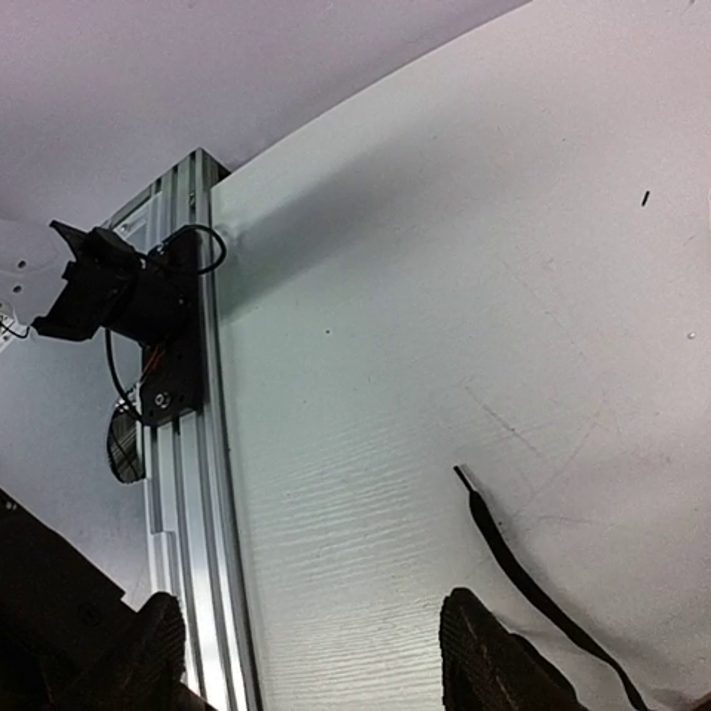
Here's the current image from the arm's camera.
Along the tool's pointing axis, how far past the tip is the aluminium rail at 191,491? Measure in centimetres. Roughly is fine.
Approximately 24 centimetres.
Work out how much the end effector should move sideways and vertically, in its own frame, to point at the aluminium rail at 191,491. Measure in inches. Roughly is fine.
The alignment correction needed for the aluminium rail at 191,491 in the gripper's frame is 4 inches to the left and 7 inches down.
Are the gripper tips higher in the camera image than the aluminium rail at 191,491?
No.
